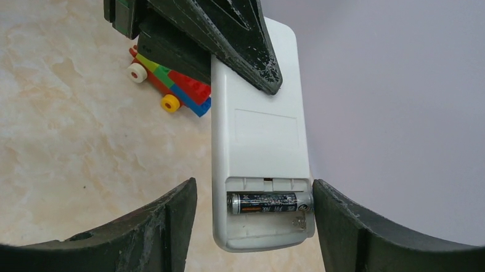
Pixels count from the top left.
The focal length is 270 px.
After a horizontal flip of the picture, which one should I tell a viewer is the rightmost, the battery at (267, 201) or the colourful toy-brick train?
the colourful toy-brick train
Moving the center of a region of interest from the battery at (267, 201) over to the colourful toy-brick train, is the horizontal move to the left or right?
left
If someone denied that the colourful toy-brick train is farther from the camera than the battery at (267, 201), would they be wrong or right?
wrong
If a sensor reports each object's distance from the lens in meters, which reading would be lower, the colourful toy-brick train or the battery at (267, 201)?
the battery
